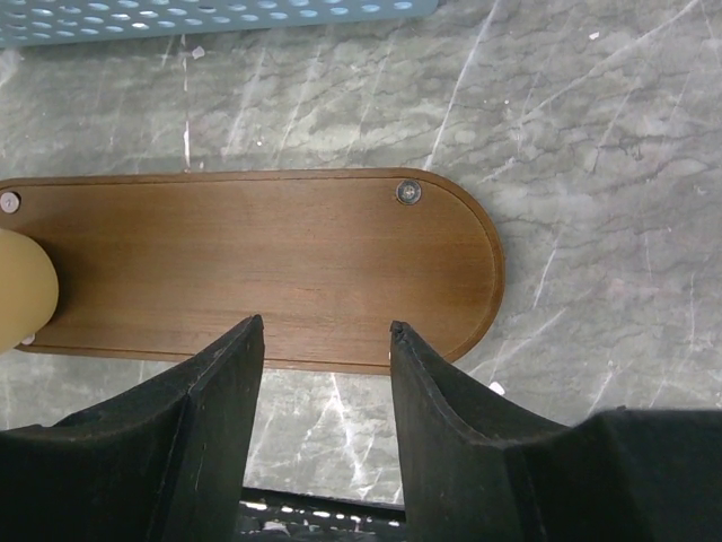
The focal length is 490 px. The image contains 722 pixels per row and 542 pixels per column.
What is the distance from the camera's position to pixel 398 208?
0.232 meters

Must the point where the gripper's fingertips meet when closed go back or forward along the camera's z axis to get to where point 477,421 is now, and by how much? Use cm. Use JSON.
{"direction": "back", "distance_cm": 7.4}

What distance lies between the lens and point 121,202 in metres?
0.256

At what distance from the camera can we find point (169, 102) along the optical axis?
0.271 m

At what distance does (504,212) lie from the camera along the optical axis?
251mm

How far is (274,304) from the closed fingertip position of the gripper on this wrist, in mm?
105

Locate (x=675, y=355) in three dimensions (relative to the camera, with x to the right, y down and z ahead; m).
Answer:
(0.156, 0.042, 0.248)

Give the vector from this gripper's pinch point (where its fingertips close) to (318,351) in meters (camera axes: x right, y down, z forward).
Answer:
(-0.010, 0.023, 0.100)

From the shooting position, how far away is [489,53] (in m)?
0.242

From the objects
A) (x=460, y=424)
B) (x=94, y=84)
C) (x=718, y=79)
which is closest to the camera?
(x=460, y=424)

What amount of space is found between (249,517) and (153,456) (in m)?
0.271

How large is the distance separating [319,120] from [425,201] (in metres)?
0.077

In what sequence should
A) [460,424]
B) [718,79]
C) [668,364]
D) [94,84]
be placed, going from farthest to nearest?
[94,84] → [668,364] → [718,79] → [460,424]

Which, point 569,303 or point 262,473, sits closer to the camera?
point 569,303

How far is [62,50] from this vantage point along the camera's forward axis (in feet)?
0.910

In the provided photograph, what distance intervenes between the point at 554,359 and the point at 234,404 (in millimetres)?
197

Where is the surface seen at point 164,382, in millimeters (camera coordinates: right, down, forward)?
(-38, 22, 93)

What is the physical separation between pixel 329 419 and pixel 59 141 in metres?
0.231

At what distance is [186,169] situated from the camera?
0.275 meters

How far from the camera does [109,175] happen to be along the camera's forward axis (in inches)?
11.15

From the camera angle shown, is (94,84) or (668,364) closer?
(668,364)

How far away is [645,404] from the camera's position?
0.831 ft

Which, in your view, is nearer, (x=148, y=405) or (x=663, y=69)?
(x=148, y=405)

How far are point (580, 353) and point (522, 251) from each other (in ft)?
0.199

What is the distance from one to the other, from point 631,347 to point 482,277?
90 mm

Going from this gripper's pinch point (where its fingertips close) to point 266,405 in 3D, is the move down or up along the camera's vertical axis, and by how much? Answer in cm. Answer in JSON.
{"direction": "down", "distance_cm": 6.2}

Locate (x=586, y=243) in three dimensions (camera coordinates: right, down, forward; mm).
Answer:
(112, -14, 247)
